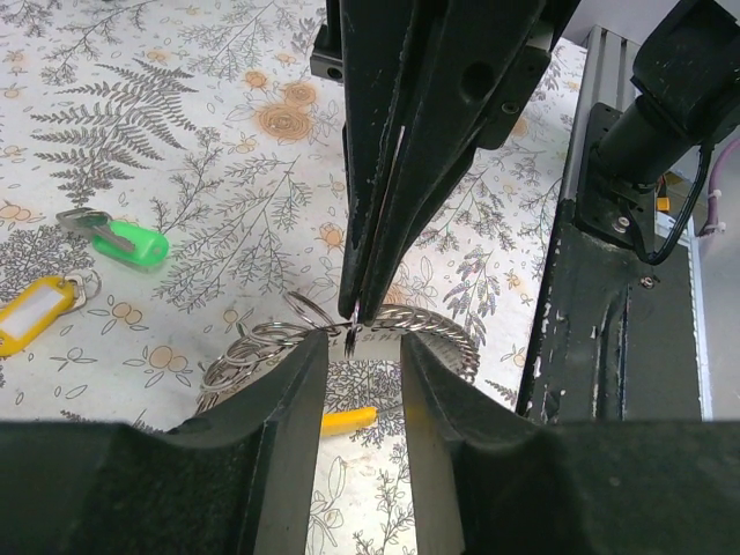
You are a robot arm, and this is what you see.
**Question:** If someone slid the green tag seen at 153,245 farther out on the gripper's same side, would it move right or left as seen by the camera?
**Answer:** Left

**Question:** As the camera sees it, are both 'the gripper isn't right of the yellow tag seen at 47,297' and 'the yellow tag seen at 47,297 isn't left of the gripper' true?
**Answer:** No

